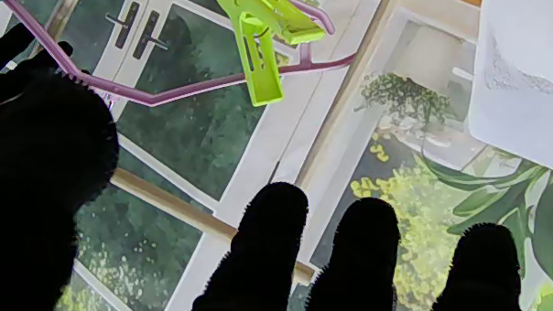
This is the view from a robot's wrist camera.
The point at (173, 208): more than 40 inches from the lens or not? no
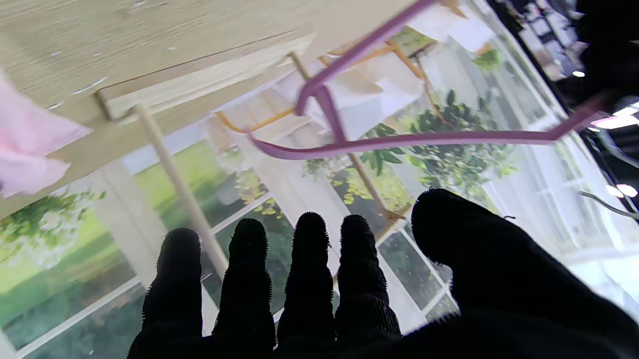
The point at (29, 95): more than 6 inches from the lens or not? yes
